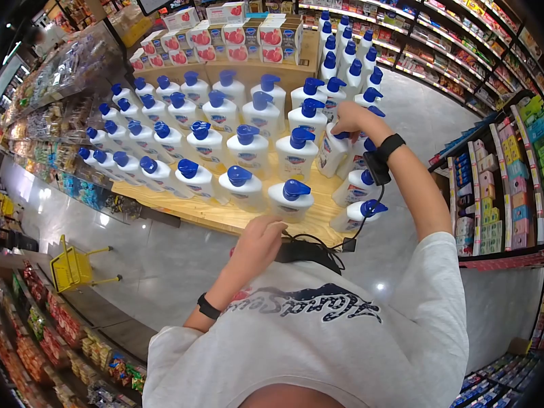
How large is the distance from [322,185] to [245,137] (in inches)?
12.20

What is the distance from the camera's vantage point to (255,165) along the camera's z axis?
0.558 meters

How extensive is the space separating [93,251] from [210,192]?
6.444ft

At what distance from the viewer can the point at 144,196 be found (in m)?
0.681

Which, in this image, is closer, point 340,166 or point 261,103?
point 261,103

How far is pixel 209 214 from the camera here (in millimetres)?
647

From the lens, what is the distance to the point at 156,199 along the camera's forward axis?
2.200 ft

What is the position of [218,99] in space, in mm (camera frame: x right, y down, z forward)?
(-140, -274, 486)

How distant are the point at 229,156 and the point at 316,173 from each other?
10.93 inches

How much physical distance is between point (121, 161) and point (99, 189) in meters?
0.715

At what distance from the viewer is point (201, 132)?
0.462 metres

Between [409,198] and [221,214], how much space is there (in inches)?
20.51

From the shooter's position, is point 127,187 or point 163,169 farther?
point 127,187

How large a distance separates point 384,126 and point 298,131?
0.190m

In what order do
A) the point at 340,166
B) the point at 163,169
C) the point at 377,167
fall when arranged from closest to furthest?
the point at 377,167 → the point at 163,169 → the point at 340,166

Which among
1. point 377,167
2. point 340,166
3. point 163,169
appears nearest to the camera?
point 377,167

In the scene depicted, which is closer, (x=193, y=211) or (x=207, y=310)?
(x=207, y=310)

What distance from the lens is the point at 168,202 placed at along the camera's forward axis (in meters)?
0.650

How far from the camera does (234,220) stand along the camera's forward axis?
0.641 meters

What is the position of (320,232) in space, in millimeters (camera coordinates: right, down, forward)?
(146, 85, 615)

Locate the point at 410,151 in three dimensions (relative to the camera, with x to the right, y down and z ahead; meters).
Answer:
(0.234, -0.087, 0.288)

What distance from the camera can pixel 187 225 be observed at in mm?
1562

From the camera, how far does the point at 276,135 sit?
609 mm
